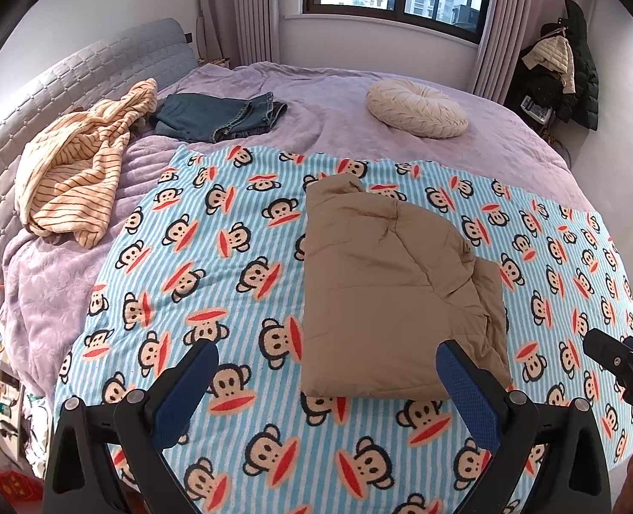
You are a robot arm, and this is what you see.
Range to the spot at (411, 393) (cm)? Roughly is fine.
24
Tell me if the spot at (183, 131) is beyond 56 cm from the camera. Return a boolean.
true
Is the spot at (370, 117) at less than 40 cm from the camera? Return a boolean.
false
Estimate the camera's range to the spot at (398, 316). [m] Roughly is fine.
0.29
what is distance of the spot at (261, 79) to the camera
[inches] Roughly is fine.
43
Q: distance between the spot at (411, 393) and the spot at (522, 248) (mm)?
471
